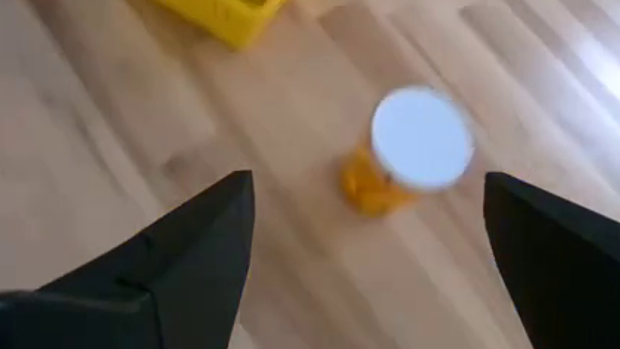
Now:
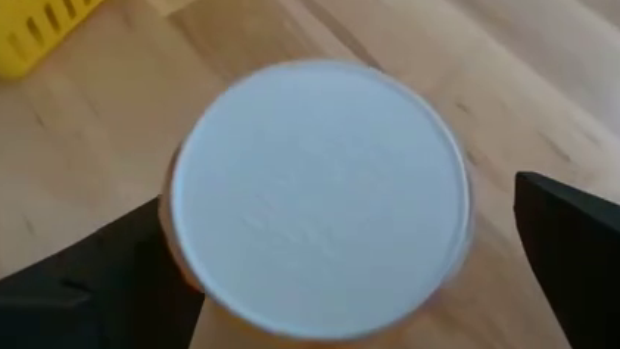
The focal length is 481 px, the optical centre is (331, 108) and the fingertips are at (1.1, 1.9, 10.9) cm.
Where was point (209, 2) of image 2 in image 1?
[339, 11]
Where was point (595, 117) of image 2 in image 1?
[541, 108]
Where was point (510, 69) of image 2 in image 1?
[499, 74]
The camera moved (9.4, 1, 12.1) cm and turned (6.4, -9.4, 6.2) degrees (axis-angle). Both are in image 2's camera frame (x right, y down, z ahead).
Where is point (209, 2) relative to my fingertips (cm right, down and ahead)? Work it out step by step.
Same point in image 1: (339, 11)
Lens distortion: small
Corrected for the turn = (339, 11) rotated by (-6.4, 9.4, -6.2) degrees = (410, 60)
Shift in x = 410 - 209 = 201 px
Pixels from centre = 410 - 331 = 79 px
Depth = (focal length * move right - pixels from centre * move ahead) / shift = (481 * 9.4 - 79 * 12.1) / 201 = (4521.4 - 955.9) / 201 = 3565.5 / 201 = 17.7 cm
Right of the camera = (x - centre x) * depth / focal length = (209 - 331) * 17.7 / 481 = -4.5 cm
Down from the camera = (y - centre y) * depth / focal length = (2 - 108) * 17.7 / 481 = -3.9 cm
Offset = (right, down, depth) - fingertips = (-4.5, -3.9, 17.7) - (1.1, 1.9, 10.9) = (-5.6, -5.8, 6.8) cm
Would the fingertips close on that exact spot? no
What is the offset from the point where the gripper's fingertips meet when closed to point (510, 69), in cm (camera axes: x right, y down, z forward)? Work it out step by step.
Same point in image 1: (499, 74)
Lens distortion: small
Corrected for the turn = (499, 74) rotated by (-6.4, 9.4, -6.2) degrees = (591, 104)
Shift in x = 591 - 510 = 81 px
Pixels from centre = 591 - 331 = 260 px
Depth = (focal length * move right - pixels from centre * move ahead) / shift = (481 * 9.4 - 260 * 12.1) / 81 = (4521.4 - 3146) / 81 = 1375.4 / 81 = 17.0 cm
Right of the camera = (x - centre x) * depth / focal length = (510 - 331) * 17.0 / 481 = 6.3 cm
Down from the camera = (y - centre y) * depth / focal length = (69 - 108) * 17.0 / 481 = -1.4 cm
Offset = (right, down, depth) - fingertips = (6.3, -1.4, 17.0) - (1.1, 1.9, 10.9) = (5.2, -3.3, 6.1) cm
Would the fingertips close on that exact spot? no
